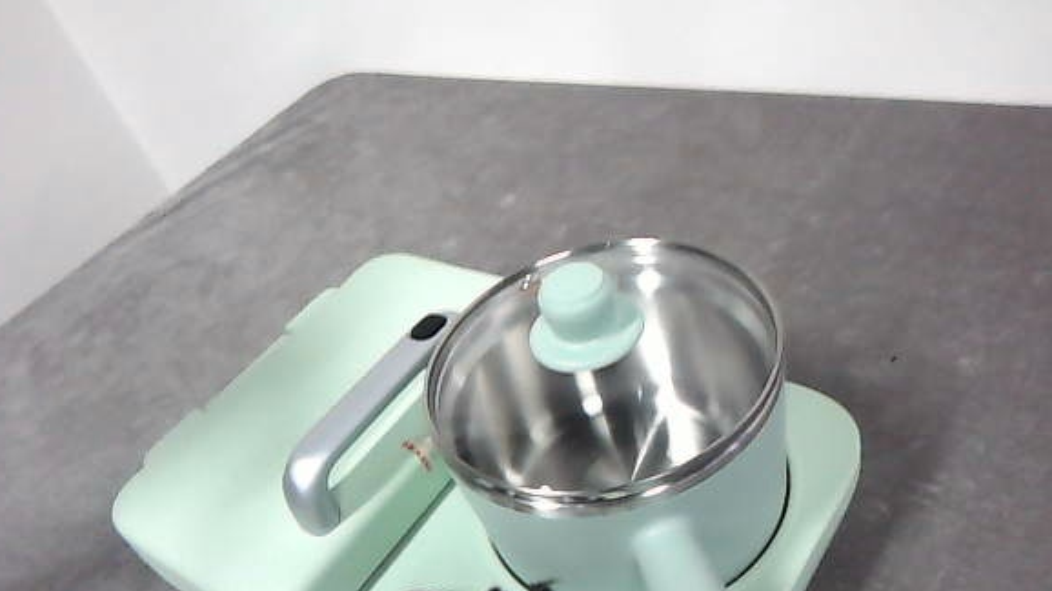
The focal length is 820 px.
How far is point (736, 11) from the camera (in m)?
0.717
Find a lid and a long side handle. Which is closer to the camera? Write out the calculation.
Lid: pixel (616, 370), depth ≈ 34.1 cm
Long side handle: pixel (308, 491), depth ≈ 39.6 cm
Compare the depths: 34.1 < 39.6
Closer: lid
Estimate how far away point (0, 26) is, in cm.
130.8
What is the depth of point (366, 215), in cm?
79.1
